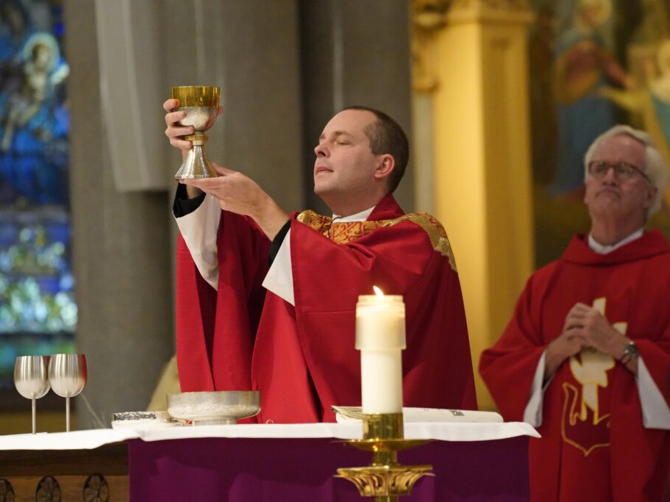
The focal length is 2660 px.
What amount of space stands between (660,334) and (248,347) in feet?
12.3

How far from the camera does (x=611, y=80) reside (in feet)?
59.8

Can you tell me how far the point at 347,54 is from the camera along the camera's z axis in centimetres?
1381

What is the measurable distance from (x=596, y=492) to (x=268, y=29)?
3107 millimetres

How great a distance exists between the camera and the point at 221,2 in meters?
13.0

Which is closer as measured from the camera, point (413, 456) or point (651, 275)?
point (413, 456)

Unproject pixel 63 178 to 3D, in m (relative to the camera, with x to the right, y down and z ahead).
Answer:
(-2.70, -0.72, 26.48)

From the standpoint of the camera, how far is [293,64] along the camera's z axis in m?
13.4

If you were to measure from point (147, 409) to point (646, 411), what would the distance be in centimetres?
328

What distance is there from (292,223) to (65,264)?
18.9 meters

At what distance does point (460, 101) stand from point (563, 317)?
17.0 ft

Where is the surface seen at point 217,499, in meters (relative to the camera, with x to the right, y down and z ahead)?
(-0.26, 0.55, 5.84)

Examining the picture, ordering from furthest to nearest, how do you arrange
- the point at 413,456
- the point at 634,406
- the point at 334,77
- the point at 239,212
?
the point at 334,77 > the point at 634,406 > the point at 239,212 > the point at 413,456

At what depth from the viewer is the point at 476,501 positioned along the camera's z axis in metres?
6.06

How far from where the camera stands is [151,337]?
47.0ft

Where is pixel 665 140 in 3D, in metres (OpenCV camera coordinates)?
(2.21, -0.74, 17.81)

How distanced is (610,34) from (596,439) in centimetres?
692

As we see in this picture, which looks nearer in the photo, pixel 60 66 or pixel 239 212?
pixel 239 212

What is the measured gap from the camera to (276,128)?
43.3 ft

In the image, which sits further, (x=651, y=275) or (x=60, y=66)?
(x=60, y=66)

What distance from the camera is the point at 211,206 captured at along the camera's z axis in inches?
327

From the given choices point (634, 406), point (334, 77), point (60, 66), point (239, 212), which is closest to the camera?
point (239, 212)

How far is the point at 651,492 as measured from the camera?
36.8 feet
